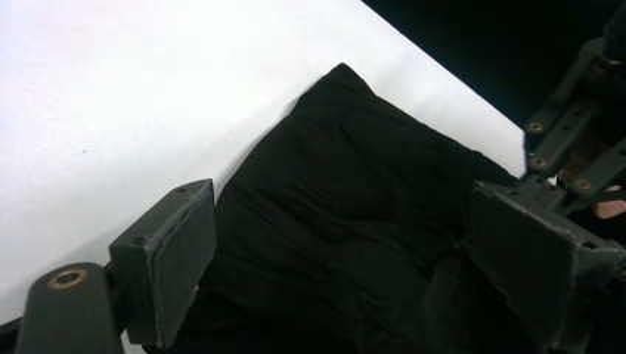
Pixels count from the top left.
The distance from the camera to the spot at <465, 22> comes out to 38.4 centimeters.
The spot at <99, 30> lies at roughly 18.2 centimeters from the camera.
Ranking the cloth located at <355, 183> and the spot at <322, 263> by depth, the farther comes out as the cloth located at <355, 183>.
Seen from the camera, of the spot at <335, 115> and the spot at <502, 326> the further one is the spot at <335, 115>.
The camera's distance to the spot at <272, 152> is greater than its distance to the spot at <210, 329> by 7.4 centimeters.
The real-world distance between the spot at <502, 326> and the cloth located at <355, 183> is approximately 11.6 centimeters.
